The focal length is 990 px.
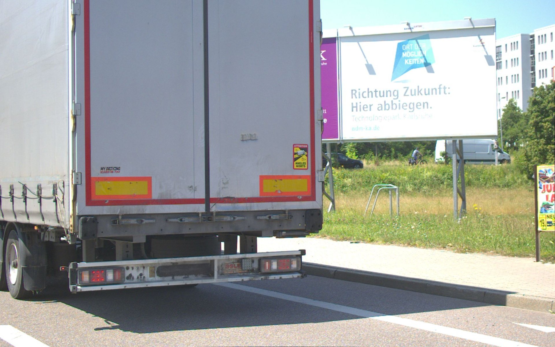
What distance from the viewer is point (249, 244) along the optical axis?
10.1m

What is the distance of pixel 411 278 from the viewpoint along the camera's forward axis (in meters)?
12.3

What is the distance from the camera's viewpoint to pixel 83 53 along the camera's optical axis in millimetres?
8427

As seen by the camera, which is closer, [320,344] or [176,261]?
[320,344]

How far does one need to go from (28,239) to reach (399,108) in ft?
83.2

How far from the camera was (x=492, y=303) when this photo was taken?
10.5 m

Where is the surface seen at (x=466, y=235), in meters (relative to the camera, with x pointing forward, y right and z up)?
(15.86, 3.07, -1.04)

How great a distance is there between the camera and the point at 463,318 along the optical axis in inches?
375

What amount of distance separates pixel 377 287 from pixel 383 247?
12.6ft

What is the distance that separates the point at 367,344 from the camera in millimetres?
8716

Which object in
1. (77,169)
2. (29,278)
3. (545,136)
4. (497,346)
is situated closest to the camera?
(497,346)

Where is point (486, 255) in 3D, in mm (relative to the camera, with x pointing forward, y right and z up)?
(14270, 3045, -1224)

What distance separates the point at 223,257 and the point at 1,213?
2.70m

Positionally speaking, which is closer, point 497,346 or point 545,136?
point 497,346

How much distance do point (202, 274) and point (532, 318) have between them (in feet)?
10.5

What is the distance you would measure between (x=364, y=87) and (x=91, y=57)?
2772 centimetres

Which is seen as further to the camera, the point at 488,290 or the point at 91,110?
the point at 488,290

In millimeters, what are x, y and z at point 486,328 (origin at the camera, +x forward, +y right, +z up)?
(9013, 1914, -1431)

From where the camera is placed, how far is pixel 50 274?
34.4 ft

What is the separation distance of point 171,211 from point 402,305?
310 centimetres

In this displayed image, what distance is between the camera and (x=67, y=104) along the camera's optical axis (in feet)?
28.5

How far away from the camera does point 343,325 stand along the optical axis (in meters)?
9.29

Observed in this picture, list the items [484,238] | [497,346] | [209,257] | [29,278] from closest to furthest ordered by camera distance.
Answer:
[497,346] → [209,257] → [29,278] → [484,238]
